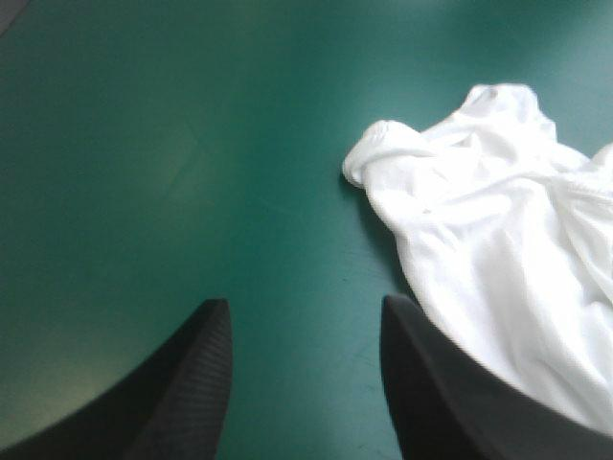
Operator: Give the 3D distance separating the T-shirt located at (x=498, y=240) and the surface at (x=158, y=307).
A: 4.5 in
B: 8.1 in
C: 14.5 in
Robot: B
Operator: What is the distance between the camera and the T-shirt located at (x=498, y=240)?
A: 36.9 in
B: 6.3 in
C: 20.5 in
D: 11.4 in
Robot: D
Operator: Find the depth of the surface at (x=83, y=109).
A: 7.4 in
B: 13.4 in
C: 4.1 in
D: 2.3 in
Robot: B
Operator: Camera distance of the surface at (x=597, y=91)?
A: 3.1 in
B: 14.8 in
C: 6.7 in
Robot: B
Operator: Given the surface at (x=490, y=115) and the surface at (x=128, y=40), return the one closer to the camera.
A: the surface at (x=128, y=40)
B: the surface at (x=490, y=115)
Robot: B
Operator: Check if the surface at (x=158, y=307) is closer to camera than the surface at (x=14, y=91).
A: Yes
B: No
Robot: A
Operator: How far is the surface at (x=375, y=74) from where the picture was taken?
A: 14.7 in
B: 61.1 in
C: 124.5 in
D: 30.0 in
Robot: A
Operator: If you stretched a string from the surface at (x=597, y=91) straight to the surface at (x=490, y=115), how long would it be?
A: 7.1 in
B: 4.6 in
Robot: B
